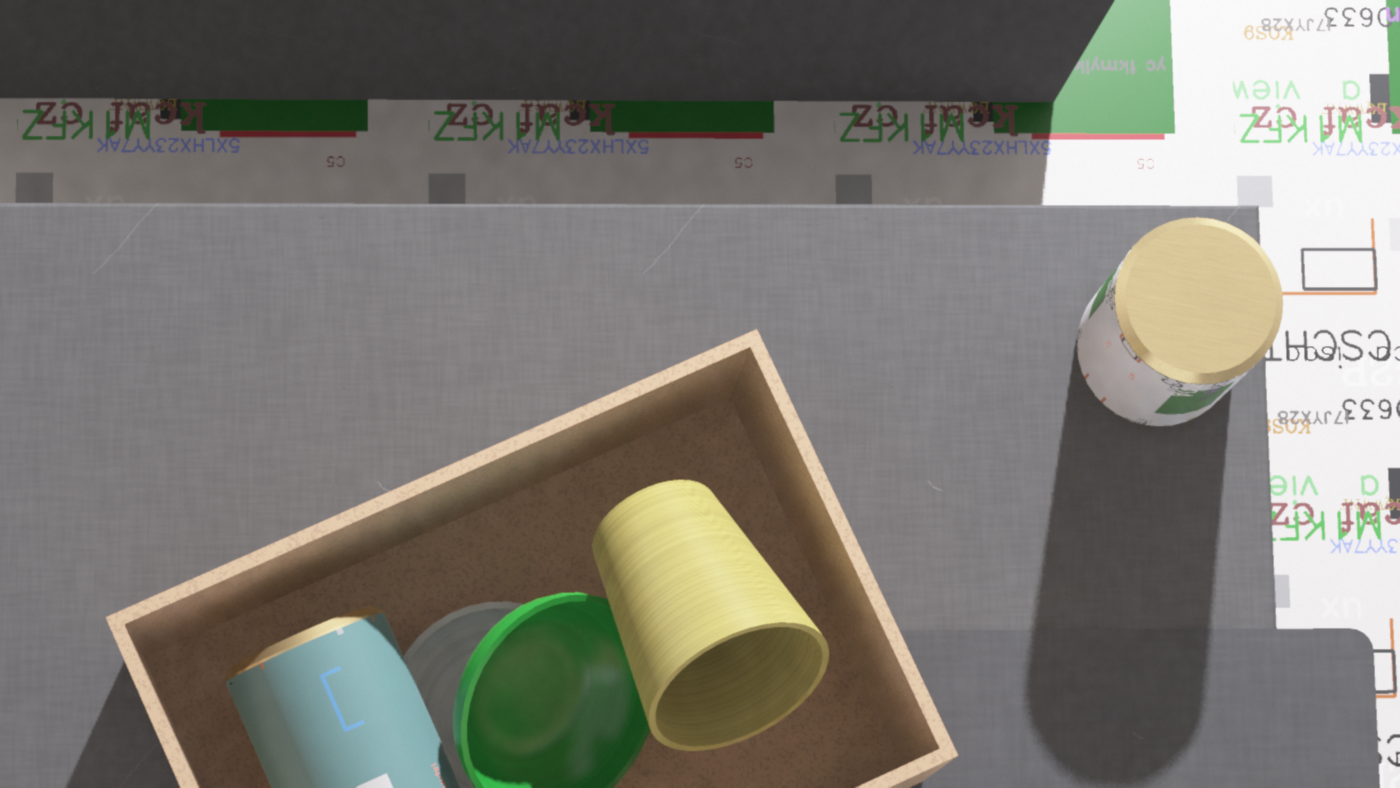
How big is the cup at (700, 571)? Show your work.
Actual size ~ 11.4 cm
Opposite edges: (670, 481), (754, 734)
Size in pixels = sqrt((754 - 670)**2 + (734 - 481)**2) = 267 px
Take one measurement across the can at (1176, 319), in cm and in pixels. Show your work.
Actual size ~ 7.1 cm
Opposite edges: (1120, 263), (1237, 380)
Size in pixels = sqrt((1237 - 1120)**2 + (380 - 263)**2) = 165 px
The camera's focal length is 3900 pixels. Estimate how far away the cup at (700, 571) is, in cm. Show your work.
Depth = focal length * actual size / size in pixels = 3900 * 11.4 / 267 = 166.5 cm
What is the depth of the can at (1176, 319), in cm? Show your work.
Depth = focal length * actual size / size in pixels = 3900 * 7.1 / 165 = 167.8 cm
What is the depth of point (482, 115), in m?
2.454
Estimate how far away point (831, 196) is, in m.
2.459
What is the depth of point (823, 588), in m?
1.755
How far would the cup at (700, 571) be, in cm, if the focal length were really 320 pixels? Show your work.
Depth = focal length * actual size / size in pixels = 320 * 11.4 / 267 = 13.7 cm
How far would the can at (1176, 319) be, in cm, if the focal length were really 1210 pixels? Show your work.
Depth = focal length * actual size / size in pixels = 1210 * 7.1 / 165 = 52.1 cm
